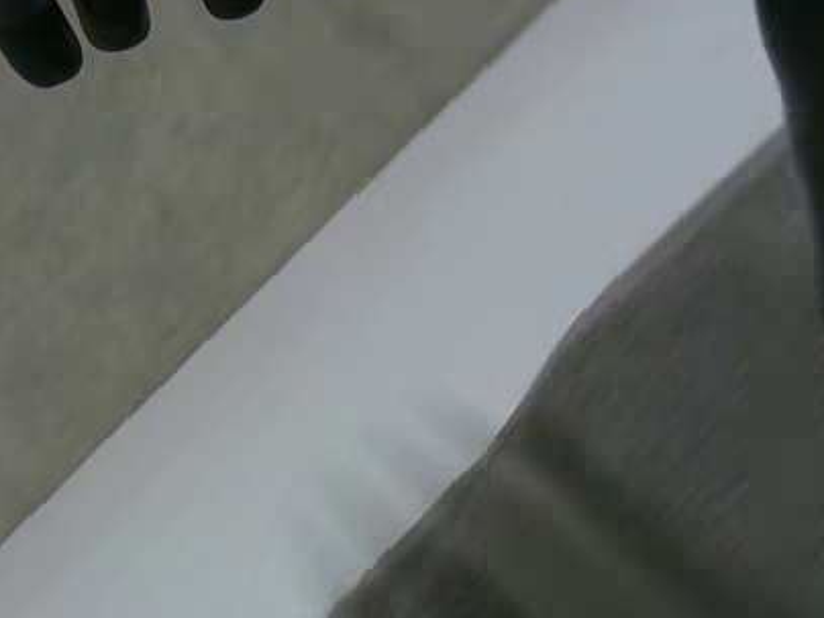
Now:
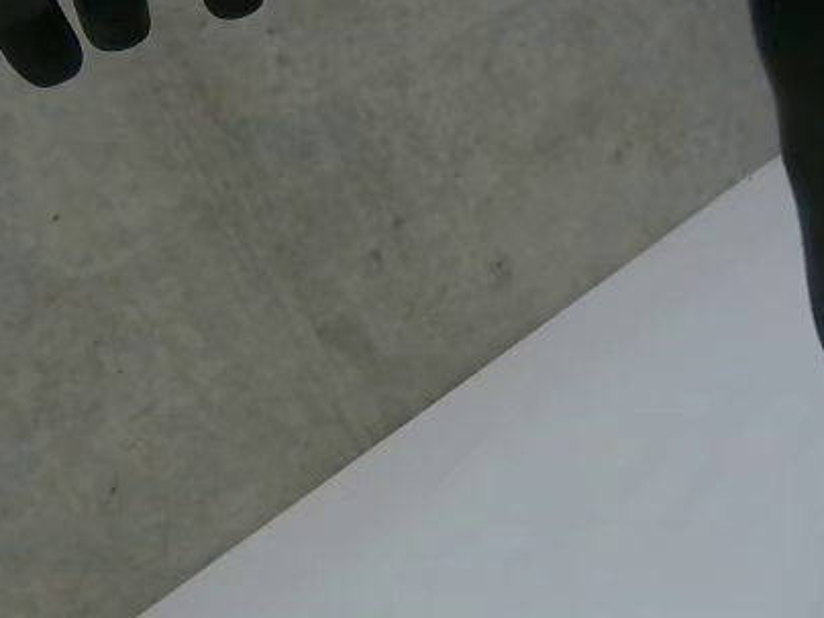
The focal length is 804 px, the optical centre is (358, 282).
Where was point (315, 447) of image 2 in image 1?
[356, 146]
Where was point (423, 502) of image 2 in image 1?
[476, 164]
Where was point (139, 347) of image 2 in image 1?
[157, 70]
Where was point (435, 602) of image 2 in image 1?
[507, 236]
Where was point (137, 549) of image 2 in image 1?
[203, 270]
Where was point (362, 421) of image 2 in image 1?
[398, 113]
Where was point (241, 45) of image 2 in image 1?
out of view
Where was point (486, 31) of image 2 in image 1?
out of view
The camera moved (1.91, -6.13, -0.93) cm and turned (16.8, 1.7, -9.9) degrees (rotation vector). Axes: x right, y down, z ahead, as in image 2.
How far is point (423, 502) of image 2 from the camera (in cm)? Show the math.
Same point in image 1: (476, 164)
Lens distortion: small
Without the rotation = (476, 164) rotated by (-16.8, -1.7, 9.9) degrees = (450, 420)
Parallax in y = 420 − 502 = -82 px
Pixels from centre = 420 − 282 = 138 px
Depth = (focal length × move down − pixels from centre × move ahead) ÷ parallax = (804 × (-6.13) − 138 × (-0.93)) ÷ (-82) = (-4928.52 − (-128.34)) ÷ (-82) = -4800.18 ÷ (-82) = 58.5 cm
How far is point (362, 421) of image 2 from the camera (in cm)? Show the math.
Same point in image 1: (398, 113)
Lens distortion: small
Without the rotation = (398, 113) rotated by (-16.8, -1.7, 9.9) degrees = (381, 357)
Parallax in y = 357 − 421 = -64 px
Pixels from centre = 357 − 282 = 75 px
Depth = (focal length × move down − pixels from centre × move ahead) ÷ parallax = (804 × (-6.13) − 75 × (-0.93)) ÷ (-64) = (-4928.52 − (-69.75)) ÷ (-64) = -4858.77 ÷ (-64) = 75.9 cm
